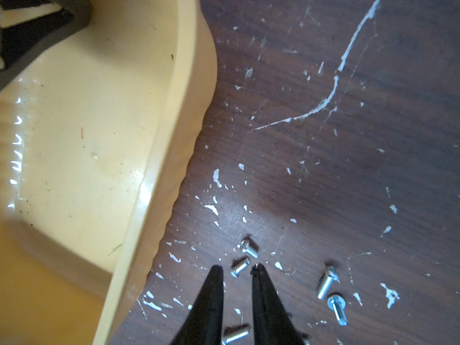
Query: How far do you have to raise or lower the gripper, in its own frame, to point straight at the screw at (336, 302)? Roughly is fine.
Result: 5cm down.
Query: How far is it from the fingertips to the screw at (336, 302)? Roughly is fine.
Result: 9cm.
